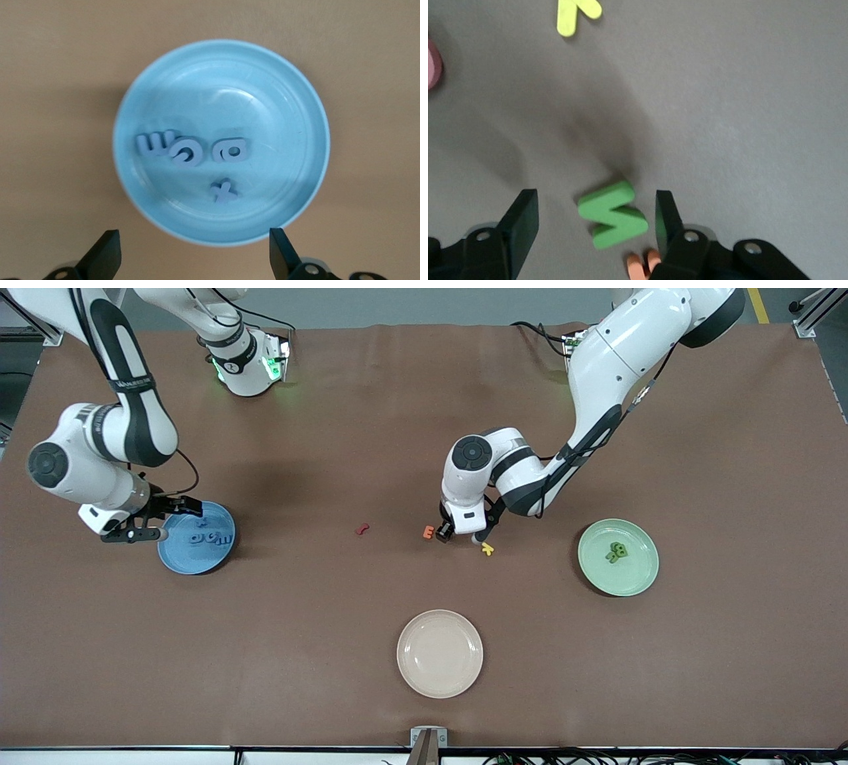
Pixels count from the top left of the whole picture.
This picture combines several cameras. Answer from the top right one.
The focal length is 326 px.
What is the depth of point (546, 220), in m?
0.180
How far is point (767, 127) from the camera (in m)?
0.176
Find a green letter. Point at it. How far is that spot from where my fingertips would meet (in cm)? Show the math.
Where the fingertips would meet: at (595, 218), depth ≈ 16.4 cm
Green letter: at (613, 215), depth ≈ 17.2 cm
Ahead = object depth − fingertip depth = 17.2 − 16.4 = 0.8 cm
Right of the fingertips ≈ 0.9 cm
Down from the fingertips ≈ 0.1 cm
Straight-line distance = √(ahead² + right² + down²) = √(0.8² + 0.9² + 0.1²) = 1.2 cm
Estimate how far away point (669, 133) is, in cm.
17.4
